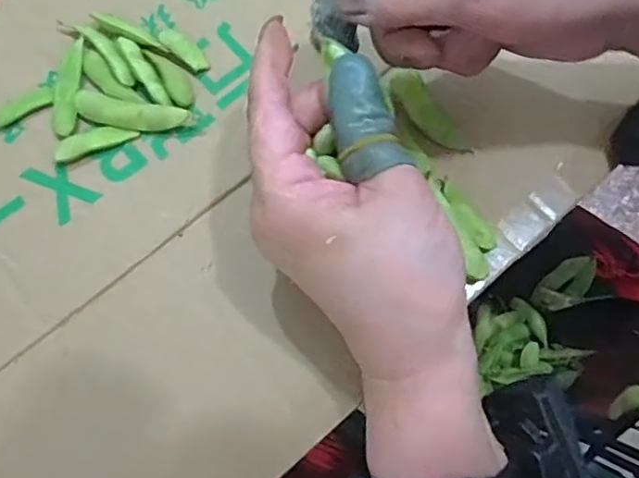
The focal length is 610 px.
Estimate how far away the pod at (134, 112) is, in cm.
30.4
